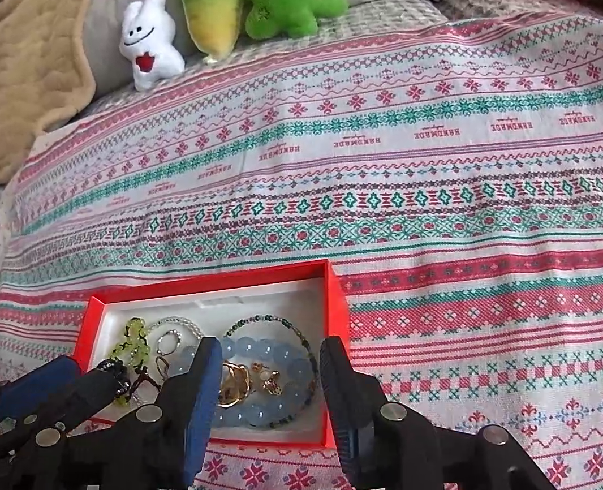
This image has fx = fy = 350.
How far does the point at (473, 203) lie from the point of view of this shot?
About 23.4 cm
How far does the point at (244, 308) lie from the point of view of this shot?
About 20.0 cm
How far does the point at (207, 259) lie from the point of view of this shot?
About 27.1 cm
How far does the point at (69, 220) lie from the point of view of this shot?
About 40.2 cm
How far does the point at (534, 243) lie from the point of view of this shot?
About 19.4 cm
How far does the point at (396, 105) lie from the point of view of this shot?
About 30.1 cm
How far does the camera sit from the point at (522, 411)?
About 14.2 cm
